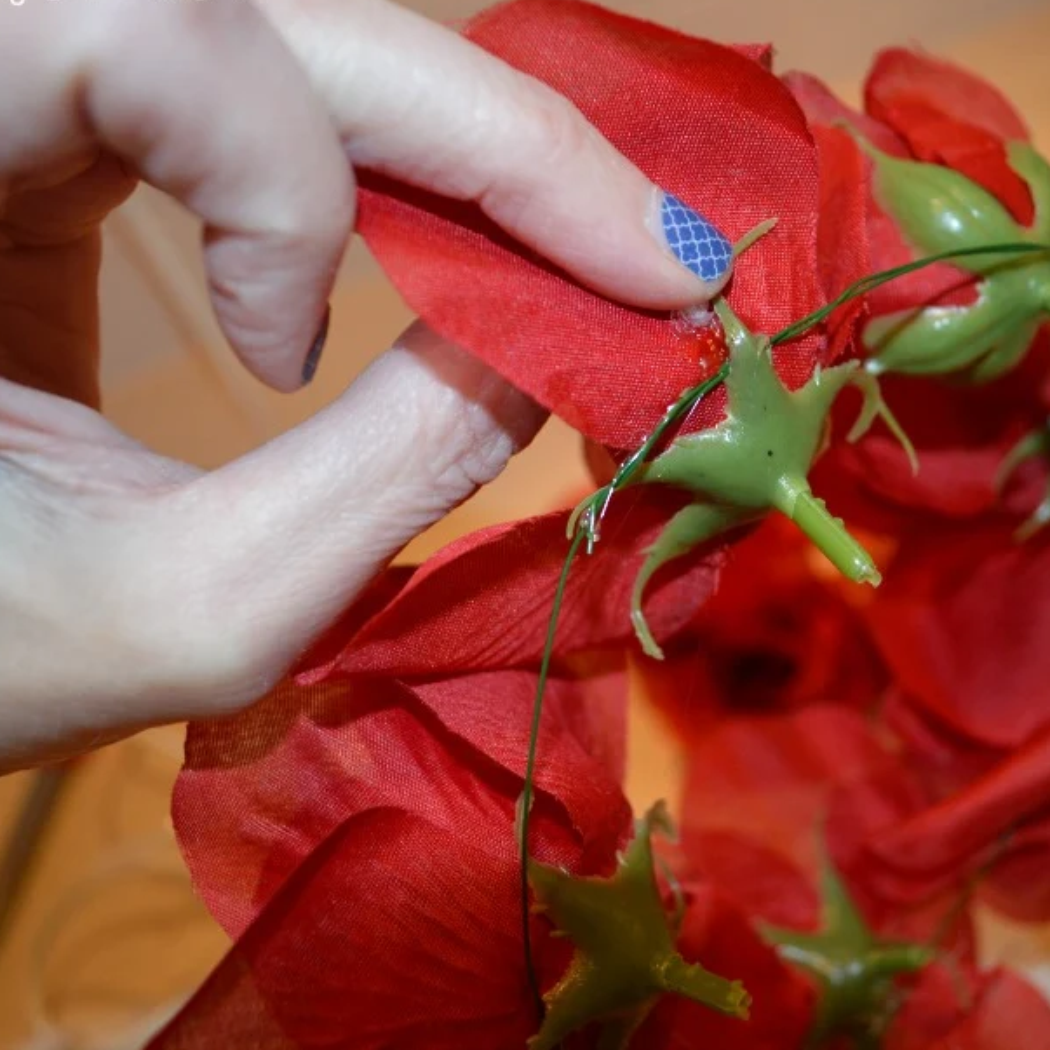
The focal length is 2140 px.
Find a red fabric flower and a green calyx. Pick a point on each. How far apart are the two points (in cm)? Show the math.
Red fabric flower: pixel (692, 161), depth: about 25.5 cm
Green calyx: pixel (753, 464), depth: about 24.8 cm
Gap across the image: about 3.7 cm
Depth gap = 25.5 - 24.8 = 0.7 cm
Distance = sqrt(gap across the image^2 + depth gap^2) = sqrt(3.7^2 + 0.7^2) = 3.8 cm
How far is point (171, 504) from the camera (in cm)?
24.3
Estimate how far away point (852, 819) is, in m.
0.343
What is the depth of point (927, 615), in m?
0.341
